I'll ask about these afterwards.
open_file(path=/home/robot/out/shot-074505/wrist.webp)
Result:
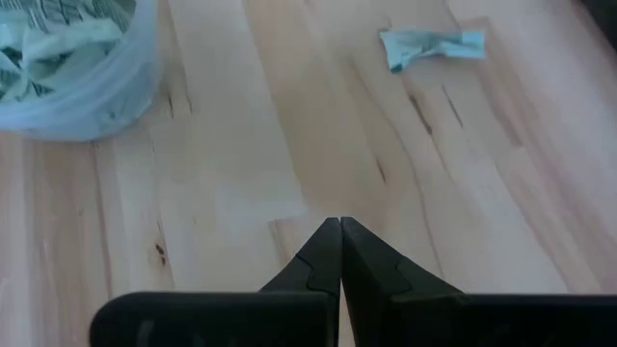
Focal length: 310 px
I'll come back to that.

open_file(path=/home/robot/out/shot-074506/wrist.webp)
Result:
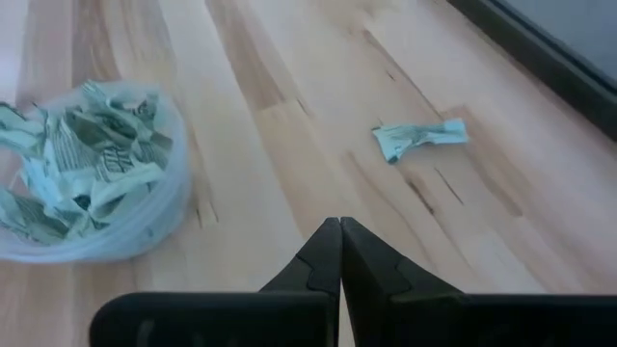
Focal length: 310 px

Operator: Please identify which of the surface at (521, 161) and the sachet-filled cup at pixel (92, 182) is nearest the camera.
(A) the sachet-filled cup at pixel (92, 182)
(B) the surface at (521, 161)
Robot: A
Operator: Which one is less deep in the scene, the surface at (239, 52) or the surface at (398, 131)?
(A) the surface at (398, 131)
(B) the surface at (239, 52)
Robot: A
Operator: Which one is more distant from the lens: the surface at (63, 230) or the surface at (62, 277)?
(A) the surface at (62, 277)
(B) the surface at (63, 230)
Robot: A
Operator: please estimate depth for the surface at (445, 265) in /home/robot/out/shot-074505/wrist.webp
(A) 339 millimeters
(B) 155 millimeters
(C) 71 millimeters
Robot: B
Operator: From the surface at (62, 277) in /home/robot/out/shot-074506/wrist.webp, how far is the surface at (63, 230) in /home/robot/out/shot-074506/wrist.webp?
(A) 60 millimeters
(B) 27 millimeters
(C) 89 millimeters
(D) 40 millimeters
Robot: A
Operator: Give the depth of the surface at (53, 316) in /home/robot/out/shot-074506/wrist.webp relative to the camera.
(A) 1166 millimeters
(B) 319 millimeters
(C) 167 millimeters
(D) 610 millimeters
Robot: C
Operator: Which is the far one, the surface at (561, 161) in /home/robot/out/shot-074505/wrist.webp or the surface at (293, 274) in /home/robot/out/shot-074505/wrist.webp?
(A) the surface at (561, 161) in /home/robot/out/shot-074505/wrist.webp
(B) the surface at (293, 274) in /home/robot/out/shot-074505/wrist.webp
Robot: A
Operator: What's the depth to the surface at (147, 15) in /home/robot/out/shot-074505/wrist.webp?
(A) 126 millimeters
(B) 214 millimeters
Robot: A
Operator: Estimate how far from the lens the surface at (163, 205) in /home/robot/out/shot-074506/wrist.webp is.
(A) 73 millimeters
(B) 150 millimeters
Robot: B
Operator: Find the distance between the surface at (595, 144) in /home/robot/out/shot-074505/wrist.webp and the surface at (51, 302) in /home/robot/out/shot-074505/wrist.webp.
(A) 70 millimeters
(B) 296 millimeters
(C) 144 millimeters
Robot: B
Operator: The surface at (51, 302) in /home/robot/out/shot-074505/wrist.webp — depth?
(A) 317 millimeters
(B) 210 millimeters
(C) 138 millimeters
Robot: C
